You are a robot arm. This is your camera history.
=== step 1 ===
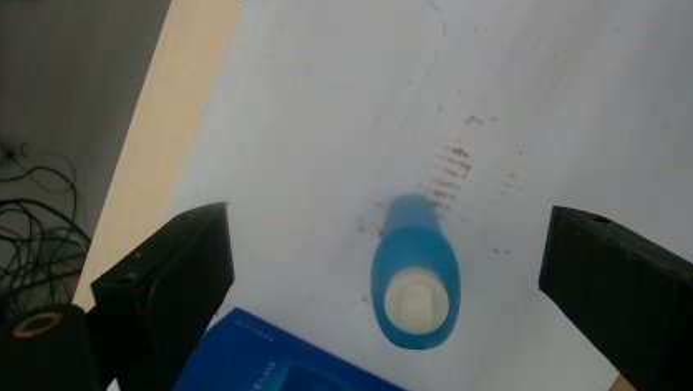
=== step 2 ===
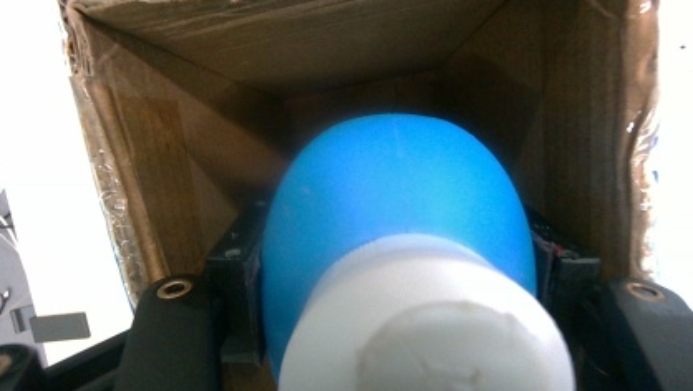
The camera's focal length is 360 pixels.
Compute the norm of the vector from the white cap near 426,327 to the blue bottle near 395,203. 1.1 inches
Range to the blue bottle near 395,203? 2.8 inches
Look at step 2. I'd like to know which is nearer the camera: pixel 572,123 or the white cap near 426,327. the white cap near 426,327
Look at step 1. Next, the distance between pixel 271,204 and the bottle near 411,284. 9.2 inches
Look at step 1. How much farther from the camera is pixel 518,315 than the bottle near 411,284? 7.2 inches
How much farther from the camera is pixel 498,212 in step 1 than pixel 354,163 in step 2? 11.4 inches
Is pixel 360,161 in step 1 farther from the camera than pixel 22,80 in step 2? yes
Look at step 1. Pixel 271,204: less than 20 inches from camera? yes
